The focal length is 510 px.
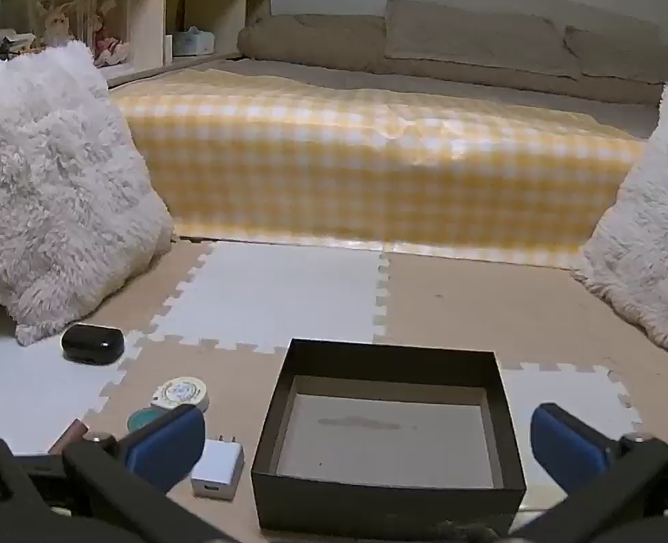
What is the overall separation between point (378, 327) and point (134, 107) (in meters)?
0.531

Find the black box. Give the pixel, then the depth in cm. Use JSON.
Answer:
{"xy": [387, 498], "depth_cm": 32.6}

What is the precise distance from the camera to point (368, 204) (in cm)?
79.7

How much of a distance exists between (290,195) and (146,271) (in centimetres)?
25.8

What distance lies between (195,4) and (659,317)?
5.856 feet

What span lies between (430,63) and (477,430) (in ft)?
4.946

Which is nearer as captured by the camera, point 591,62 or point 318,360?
point 318,360

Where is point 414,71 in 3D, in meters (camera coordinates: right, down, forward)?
(0.275, -0.710, 1.685)

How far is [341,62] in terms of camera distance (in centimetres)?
170.5

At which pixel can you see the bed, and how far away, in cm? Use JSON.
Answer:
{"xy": [375, 164], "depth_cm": 74.4}

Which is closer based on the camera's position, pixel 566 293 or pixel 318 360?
pixel 318 360

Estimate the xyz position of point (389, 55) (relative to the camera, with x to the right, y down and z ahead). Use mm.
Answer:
(187, -763, 1673)

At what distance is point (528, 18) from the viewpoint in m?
1.823

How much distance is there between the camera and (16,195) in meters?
0.533

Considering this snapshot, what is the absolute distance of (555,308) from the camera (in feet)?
2.247

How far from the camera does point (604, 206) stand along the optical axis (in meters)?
0.738

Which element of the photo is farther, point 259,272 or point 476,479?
point 259,272

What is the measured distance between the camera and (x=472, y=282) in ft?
2.452

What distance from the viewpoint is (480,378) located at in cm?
48.0
